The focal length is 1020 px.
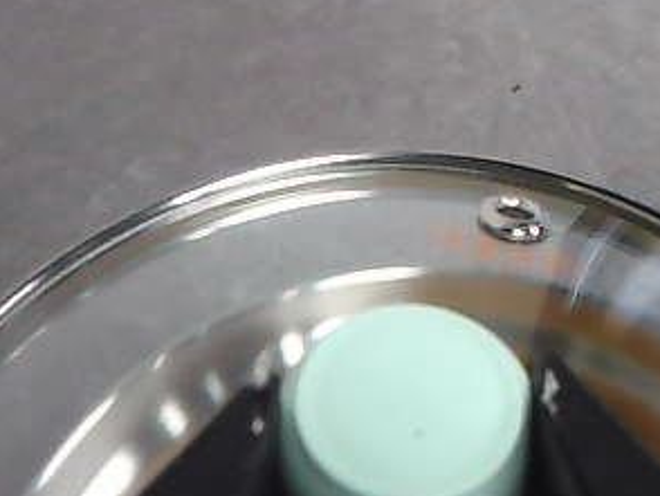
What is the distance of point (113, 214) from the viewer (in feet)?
1.494

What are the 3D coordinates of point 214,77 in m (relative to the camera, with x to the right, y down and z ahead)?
(-0.060, -0.089, 0.529)

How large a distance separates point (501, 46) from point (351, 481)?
46.9 centimetres

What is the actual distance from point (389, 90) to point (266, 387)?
418 mm

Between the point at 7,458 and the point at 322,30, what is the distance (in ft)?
1.399

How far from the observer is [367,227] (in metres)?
0.189

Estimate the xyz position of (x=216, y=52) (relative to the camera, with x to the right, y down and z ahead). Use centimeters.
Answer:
(-6.1, -10.5, 54.4)

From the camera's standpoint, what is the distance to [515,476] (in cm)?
11.0

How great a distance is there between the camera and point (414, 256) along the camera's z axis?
185 millimetres

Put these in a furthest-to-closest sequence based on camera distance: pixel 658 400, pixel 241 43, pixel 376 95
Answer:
1. pixel 241 43
2. pixel 376 95
3. pixel 658 400

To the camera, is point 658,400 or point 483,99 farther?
point 483,99

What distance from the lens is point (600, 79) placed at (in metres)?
0.523

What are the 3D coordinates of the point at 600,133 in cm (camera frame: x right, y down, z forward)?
(13.3, -5.6, 49.0)

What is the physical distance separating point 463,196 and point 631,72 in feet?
1.217

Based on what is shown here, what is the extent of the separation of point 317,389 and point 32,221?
1.191 feet

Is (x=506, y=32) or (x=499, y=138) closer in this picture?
(x=499, y=138)

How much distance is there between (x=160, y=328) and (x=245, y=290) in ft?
0.051

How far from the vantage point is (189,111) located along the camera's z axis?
0.509 m

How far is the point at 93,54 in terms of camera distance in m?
0.543

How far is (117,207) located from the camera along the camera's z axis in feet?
1.506

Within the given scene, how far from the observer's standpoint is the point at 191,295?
180mm

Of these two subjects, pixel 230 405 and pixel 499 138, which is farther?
pixel 499 138

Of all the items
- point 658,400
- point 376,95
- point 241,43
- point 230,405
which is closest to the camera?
point 230,405
